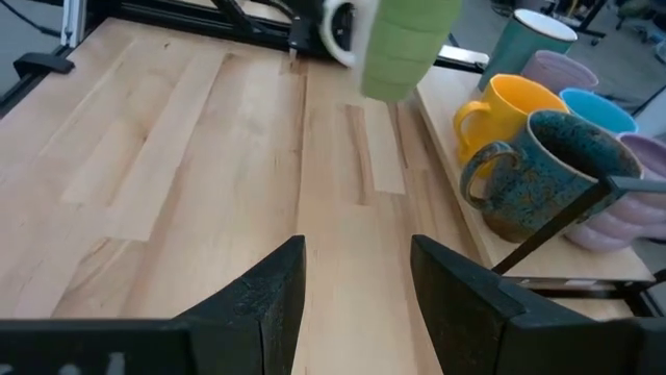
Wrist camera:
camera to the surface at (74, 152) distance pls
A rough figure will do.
36 centimetres
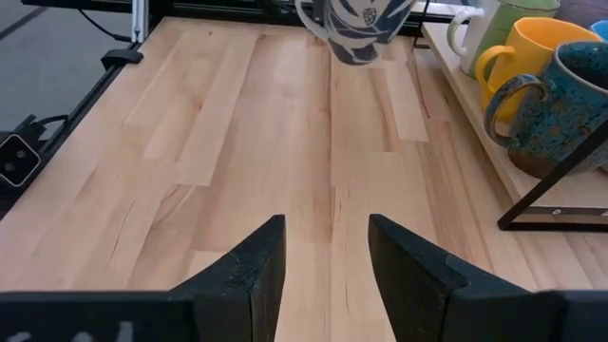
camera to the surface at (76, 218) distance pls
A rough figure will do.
31 centimetres
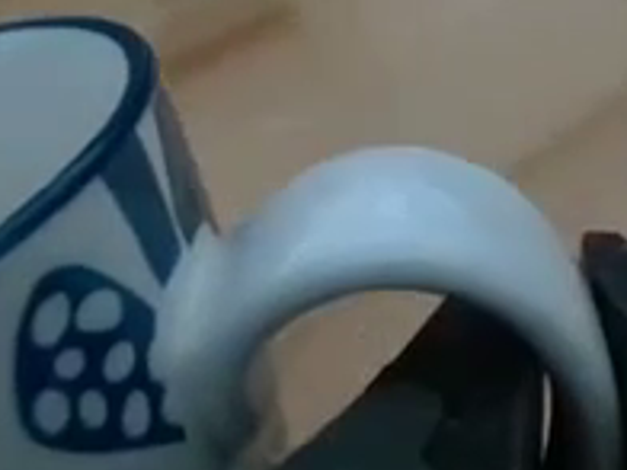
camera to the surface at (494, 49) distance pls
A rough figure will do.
24 centimetres
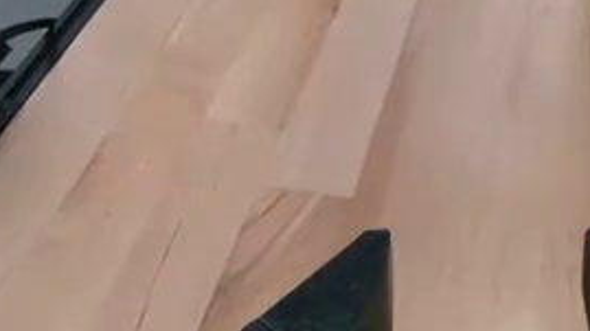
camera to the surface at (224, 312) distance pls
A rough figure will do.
32 centimetres
